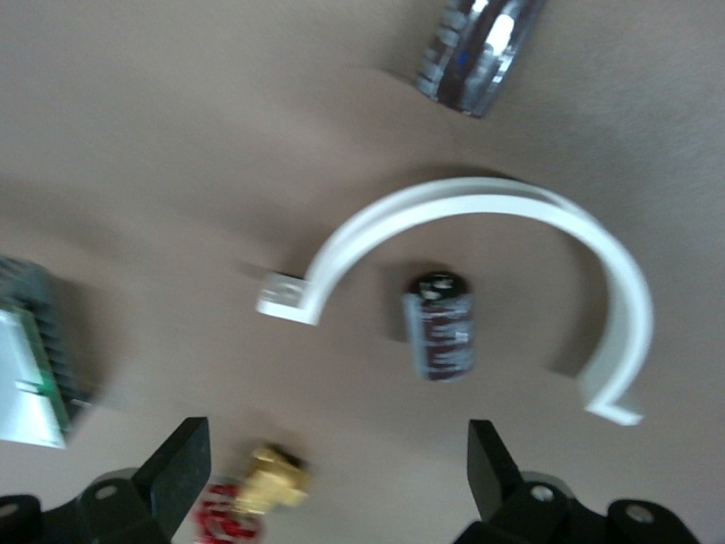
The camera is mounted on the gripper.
If the white curved clamp and the capacitor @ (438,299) were swept leftward together in the camera's view, which of the white curved clamp or the capacitor would be at the back, liable to be bumped from behind?
the capacitor

Which way would a fan aimed from the white curved clamp at the capacitor push the air, left or right as seen by the camera?
right

